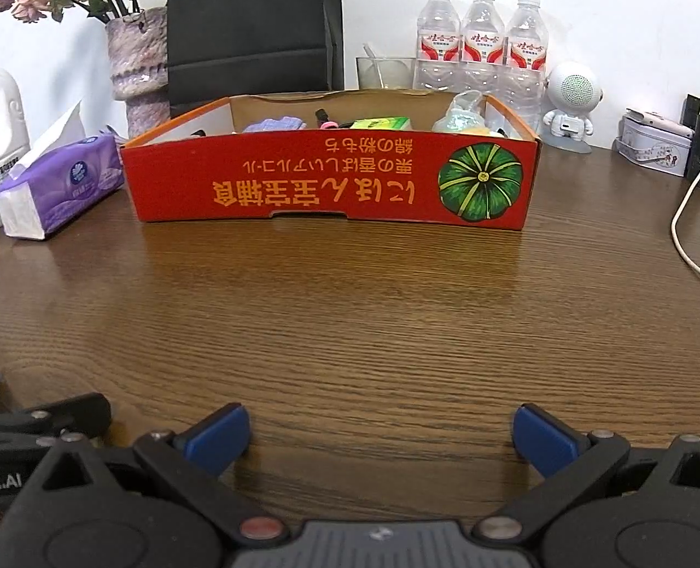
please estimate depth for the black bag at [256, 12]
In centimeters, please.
approx. 45.3 centimeters

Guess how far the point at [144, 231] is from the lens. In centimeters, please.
approx. 31.2 centimeters

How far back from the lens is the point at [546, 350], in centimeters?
approx. 18.0 centimeters

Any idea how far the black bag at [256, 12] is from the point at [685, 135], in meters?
approx. 0.638 meters

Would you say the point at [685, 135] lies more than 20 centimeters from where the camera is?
yes

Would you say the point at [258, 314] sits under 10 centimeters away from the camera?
no

